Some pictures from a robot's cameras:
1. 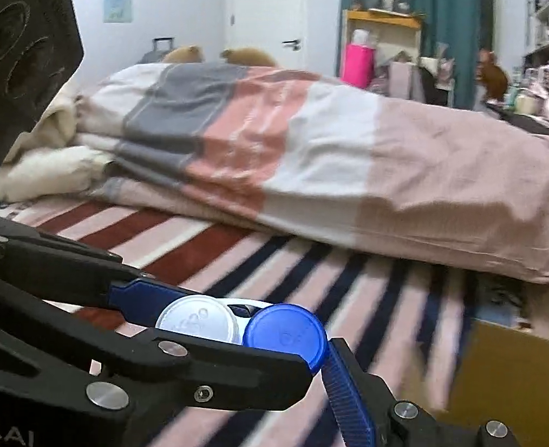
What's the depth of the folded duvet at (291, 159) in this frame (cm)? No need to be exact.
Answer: 57
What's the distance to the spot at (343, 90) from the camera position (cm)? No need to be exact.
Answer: 67
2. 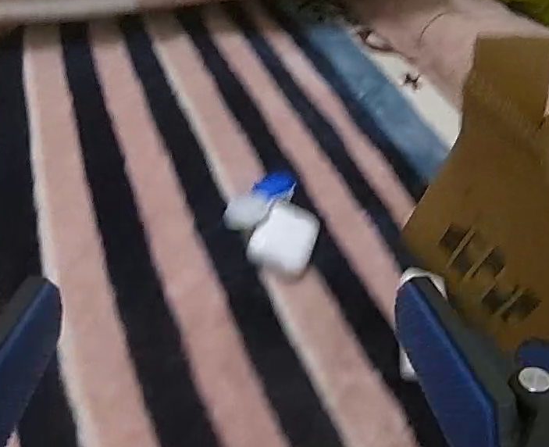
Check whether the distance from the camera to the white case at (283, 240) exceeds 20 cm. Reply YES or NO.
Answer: YES
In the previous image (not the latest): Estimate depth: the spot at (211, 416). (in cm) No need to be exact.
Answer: 27
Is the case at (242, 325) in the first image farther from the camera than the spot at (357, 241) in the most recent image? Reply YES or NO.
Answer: NO
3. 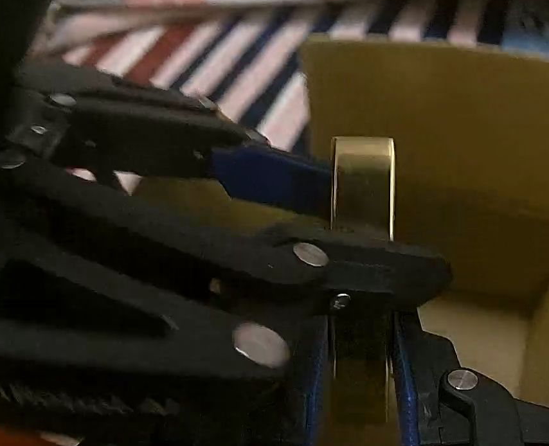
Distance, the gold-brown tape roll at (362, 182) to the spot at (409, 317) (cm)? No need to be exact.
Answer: 4
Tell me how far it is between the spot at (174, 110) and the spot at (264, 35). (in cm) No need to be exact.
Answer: 40
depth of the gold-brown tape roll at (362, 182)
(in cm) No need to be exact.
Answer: 11
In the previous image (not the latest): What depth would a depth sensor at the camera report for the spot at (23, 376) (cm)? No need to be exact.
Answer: 8
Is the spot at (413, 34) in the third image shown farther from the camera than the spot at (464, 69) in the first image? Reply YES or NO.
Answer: NO
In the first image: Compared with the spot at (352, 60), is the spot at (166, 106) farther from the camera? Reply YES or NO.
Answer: NO
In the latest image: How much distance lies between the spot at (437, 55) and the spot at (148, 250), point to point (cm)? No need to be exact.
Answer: 13
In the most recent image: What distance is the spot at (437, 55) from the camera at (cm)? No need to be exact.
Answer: 13
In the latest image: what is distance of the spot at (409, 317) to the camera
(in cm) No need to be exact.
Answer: 10
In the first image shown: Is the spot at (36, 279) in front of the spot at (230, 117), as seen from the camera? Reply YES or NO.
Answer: YES
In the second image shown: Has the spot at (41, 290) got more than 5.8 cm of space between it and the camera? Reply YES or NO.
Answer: YES
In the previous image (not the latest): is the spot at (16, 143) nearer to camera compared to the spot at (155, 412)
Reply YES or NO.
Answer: NO
